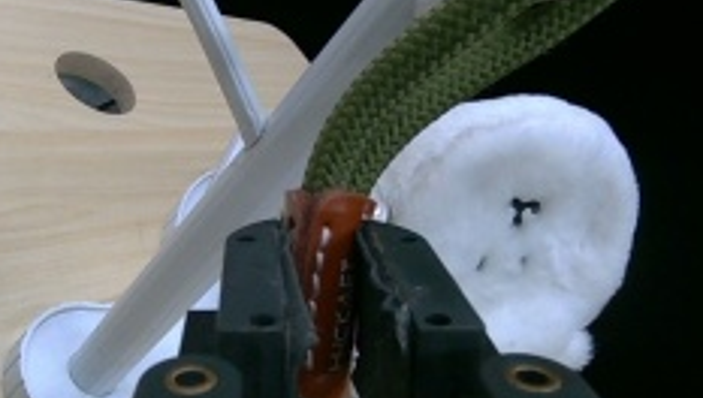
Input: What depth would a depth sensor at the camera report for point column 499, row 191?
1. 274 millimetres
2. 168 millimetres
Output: 1.
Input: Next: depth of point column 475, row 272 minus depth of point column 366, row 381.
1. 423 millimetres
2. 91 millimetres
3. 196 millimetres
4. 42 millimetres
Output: 3.
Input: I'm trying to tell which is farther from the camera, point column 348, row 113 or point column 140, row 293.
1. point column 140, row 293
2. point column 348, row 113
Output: 1.
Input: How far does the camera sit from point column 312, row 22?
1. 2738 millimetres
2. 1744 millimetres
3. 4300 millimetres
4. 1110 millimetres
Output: 4.
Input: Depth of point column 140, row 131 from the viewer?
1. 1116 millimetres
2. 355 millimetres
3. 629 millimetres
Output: 2.
